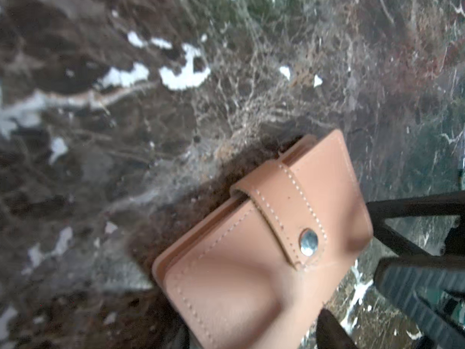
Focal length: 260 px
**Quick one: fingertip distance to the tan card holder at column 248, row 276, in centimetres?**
1.9 cm

